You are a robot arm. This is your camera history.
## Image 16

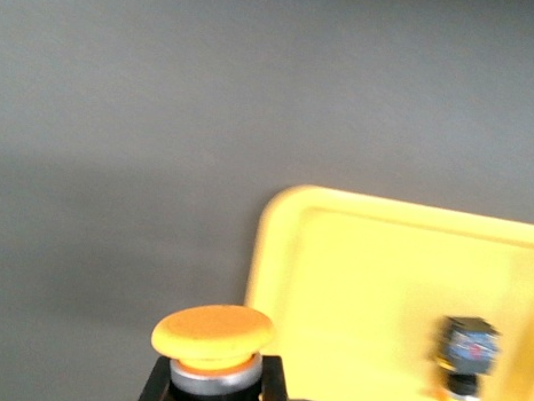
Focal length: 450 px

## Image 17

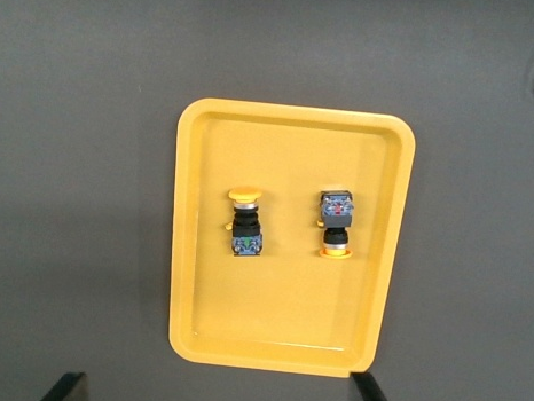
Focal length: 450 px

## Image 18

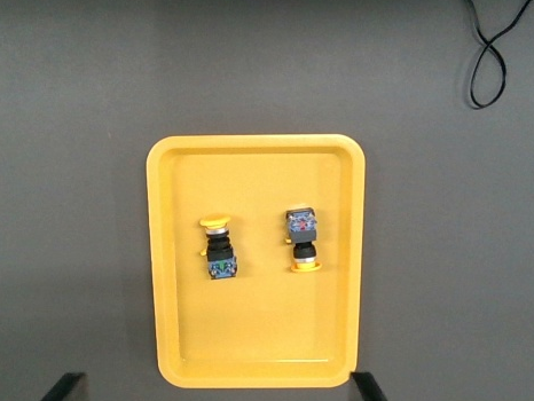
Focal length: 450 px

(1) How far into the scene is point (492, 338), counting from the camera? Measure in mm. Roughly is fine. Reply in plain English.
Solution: Point (492, 338) is at a depth of 616 millimeters.
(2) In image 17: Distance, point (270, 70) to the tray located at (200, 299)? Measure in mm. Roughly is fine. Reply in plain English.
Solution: Point (270, 70) and the tray located at (200, 299) sit about 299 millimeters from each other.
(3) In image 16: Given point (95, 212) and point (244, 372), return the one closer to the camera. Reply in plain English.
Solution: Weighing point (95, 212) against point (244, 372) for camera distance, the nearer is point (244, 372).
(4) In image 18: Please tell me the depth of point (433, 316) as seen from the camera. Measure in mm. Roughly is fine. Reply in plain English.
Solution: The range from the camera to point (433, 316) is 609 millimeters.
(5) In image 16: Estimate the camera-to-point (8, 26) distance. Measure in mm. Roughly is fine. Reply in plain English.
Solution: From where the picture was taken, point (8, 26) is about 342 millimeters away.
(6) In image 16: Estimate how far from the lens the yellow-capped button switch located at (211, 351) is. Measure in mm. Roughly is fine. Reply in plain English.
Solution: From where the picture was taken, the yellow-capped button switch located at (211, 351) is about 128 millimeters away.
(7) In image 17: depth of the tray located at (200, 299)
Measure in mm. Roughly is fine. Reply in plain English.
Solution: The distance between the lens and the tray located at (200, 299) is 576 millimeters.
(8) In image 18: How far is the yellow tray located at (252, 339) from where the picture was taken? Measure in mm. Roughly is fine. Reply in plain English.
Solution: The camera sees the yellow tray located at (252, 339) at a depth of 604 millimeters.
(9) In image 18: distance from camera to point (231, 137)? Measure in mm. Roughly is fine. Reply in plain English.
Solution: From the lens, point (231, 137) is about 544 millimeters away.
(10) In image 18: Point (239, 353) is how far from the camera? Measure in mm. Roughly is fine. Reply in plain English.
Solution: The z-distance from the camera to point (239, 353) is 606 millimeters.
